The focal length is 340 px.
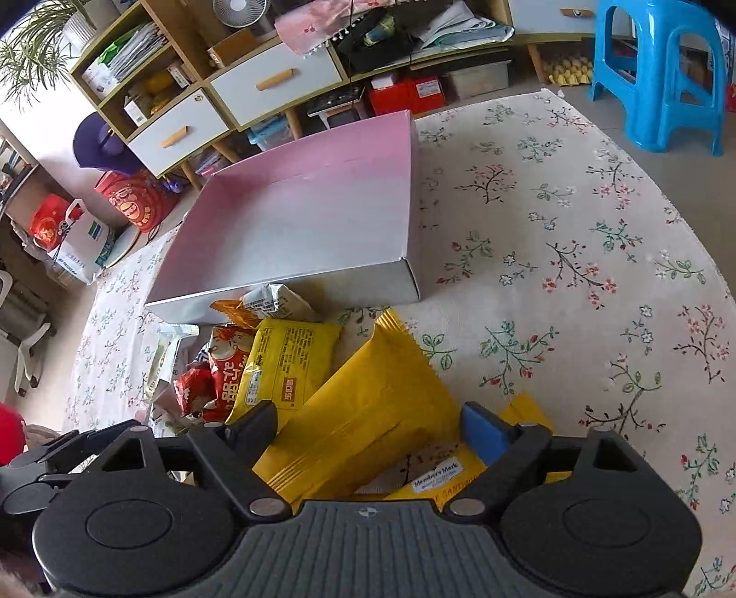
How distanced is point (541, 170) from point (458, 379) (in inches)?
8.06

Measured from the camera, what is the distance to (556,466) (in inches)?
3.12

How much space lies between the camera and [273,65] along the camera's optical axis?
760mm

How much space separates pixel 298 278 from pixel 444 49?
96.0cm

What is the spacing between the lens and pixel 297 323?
22.9 cm

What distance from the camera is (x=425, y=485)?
13.4cm

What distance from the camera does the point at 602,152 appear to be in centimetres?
23.9

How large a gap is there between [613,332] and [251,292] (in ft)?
0.781

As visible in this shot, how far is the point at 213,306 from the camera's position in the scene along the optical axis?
0.758ft

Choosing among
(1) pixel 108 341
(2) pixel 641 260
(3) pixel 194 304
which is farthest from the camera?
(1) pixel 108 341

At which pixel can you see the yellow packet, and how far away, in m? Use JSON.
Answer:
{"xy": [363, 413], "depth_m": 0.145}

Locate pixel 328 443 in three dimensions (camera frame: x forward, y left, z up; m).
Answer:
(0.142, 0.018, -0.051)

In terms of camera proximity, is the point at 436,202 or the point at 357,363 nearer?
the point at 357,363

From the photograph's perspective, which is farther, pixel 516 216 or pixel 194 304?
pixel 194 304

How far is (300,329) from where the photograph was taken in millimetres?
225

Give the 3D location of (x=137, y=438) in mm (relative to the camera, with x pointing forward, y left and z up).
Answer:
(74, 64, -31)

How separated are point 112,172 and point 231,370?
1.399 metres

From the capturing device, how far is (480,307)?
21.3cm
